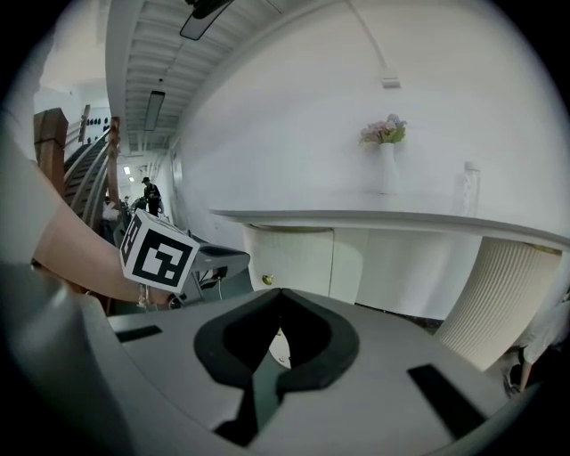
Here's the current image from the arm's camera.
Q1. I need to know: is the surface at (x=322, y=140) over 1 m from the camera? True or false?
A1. False

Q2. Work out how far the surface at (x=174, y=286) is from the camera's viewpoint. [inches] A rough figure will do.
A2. 5 in

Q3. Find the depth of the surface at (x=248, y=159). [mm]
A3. 1009 mm

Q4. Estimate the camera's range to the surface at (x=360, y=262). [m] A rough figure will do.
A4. 0.33 m

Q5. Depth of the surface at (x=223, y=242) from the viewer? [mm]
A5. 1597 mm

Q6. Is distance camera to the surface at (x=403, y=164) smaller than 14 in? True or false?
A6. False

